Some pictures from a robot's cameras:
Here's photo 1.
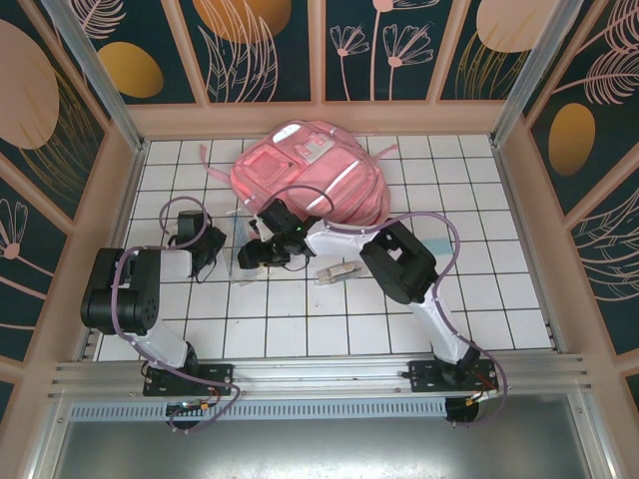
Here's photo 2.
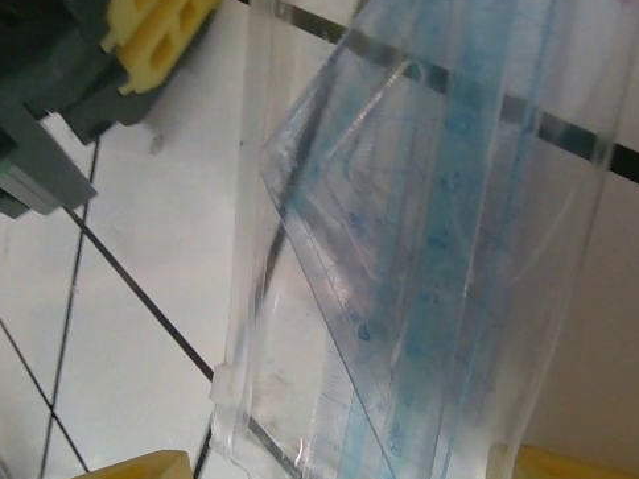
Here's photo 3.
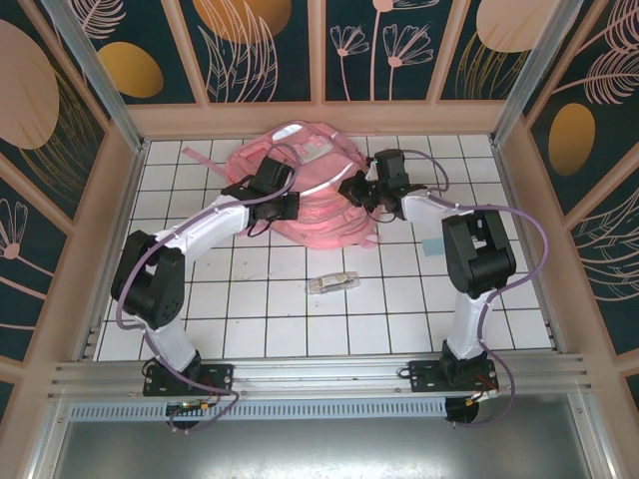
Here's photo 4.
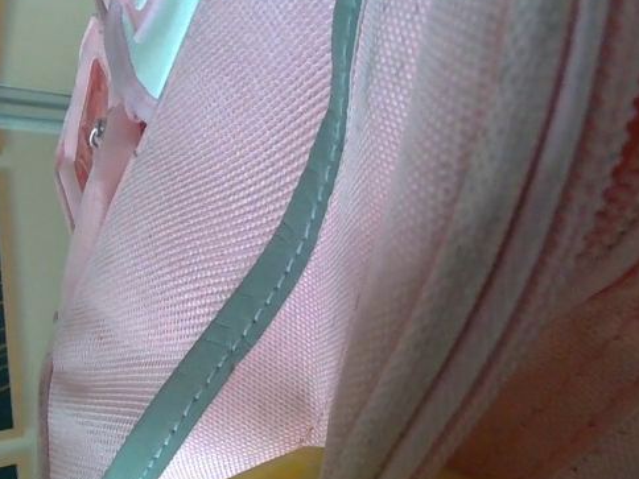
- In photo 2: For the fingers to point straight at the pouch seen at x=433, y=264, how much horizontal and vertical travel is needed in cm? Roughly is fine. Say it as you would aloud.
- right two centimetres / up three centimetres
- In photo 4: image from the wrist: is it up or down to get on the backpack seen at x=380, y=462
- up
